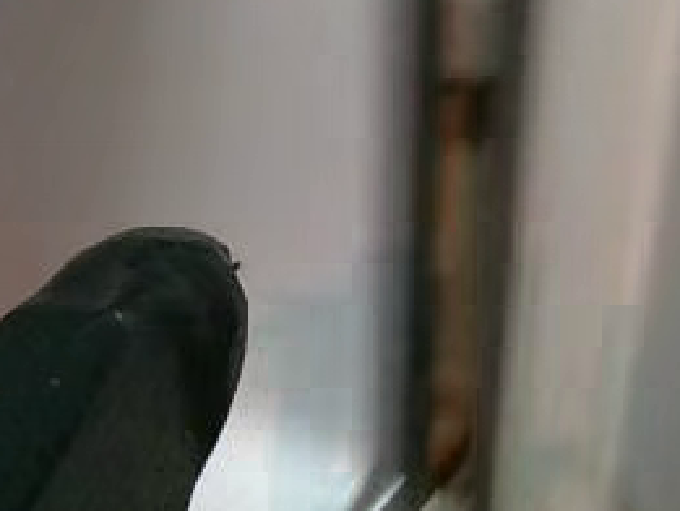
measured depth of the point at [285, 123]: 29.2 cm
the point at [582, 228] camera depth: 25.5 cm
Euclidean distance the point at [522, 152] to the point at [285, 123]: 6.8 cm
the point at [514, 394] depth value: 29.9 cm
